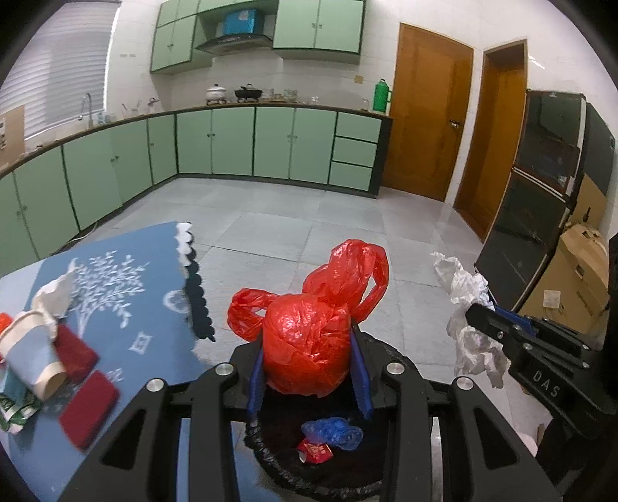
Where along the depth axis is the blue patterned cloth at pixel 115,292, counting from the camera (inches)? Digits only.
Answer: 9.1
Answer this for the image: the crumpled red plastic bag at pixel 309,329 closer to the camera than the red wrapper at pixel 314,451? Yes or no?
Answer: yes
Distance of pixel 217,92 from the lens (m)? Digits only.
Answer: 1.809
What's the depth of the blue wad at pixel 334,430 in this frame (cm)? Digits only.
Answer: 46.9
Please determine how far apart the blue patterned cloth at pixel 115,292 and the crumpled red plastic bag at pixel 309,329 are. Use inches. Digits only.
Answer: 11.2
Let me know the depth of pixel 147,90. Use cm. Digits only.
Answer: 164.2
